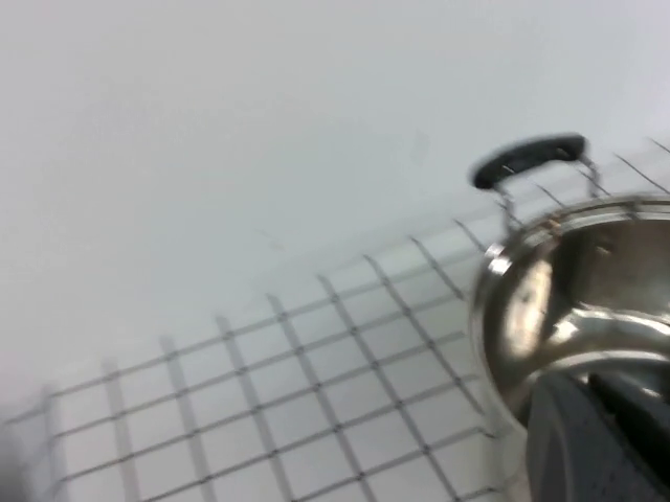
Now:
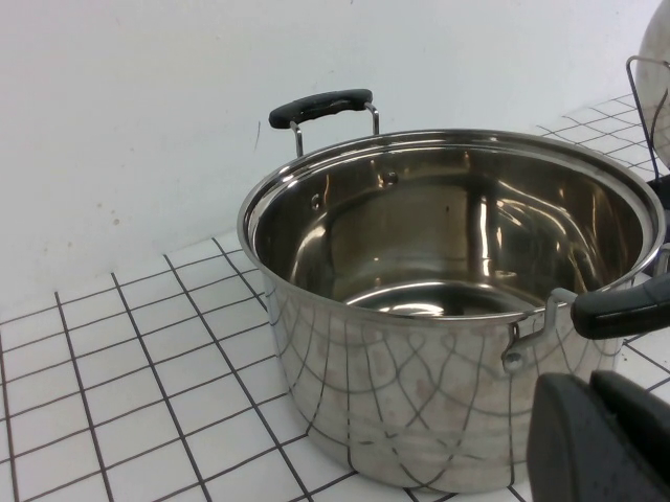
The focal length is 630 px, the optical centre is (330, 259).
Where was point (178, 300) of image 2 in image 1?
[346, 344]
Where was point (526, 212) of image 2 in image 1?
out of view
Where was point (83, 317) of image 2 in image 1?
[251, 356]
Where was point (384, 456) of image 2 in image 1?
out of view
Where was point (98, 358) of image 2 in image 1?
[279, 412]
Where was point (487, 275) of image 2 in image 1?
out of view
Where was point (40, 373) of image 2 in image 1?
[220, 427]
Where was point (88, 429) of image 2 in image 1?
out of view
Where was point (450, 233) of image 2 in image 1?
out of view
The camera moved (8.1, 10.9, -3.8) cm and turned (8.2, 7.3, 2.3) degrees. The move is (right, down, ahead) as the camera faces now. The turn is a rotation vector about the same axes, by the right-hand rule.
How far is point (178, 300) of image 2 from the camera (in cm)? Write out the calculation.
Same point in image 1: (346, 344)
Lens distortion: small
Corrected for the turn = (346, 344) rotated by (-8.2, -7.3, -2.3) degrees = (270, 440)
Disparity in y = 440 - 300 = 140 px
Pixels from centre = 440 - 259 = 181 px
Depth = (focal length · move down - pixels from centre · move ahead) / disparity = (630 · 10.9 - 181 · (-3.8)) / 140 = (6867 - (-687.8)) / 140 = 7554.8 / 140 = 54.0 cm
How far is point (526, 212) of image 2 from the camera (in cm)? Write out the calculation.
Same point in image 1: out of view, so can't triangulate
Depth by eye ≈ 43.3 cm
